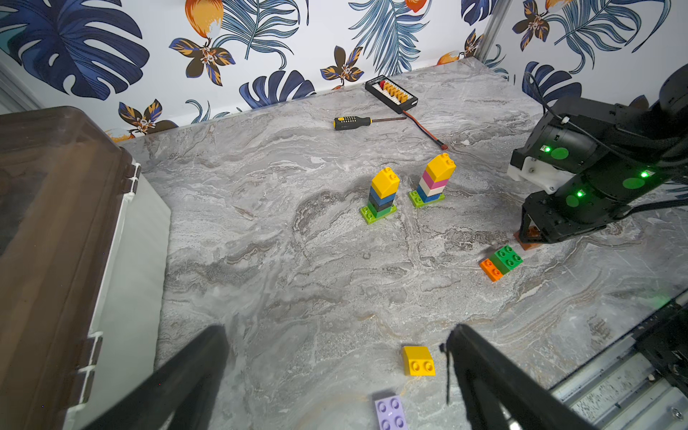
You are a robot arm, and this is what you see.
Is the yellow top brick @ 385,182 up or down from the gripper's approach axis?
Down.
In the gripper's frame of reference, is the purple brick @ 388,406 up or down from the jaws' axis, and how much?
24.4 centimetres down.
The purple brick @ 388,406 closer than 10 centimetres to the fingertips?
No.
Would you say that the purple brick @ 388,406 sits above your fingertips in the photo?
No.
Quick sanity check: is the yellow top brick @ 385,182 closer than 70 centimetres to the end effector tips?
Yes.
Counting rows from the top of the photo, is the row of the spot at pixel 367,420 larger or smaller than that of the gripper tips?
Larger.
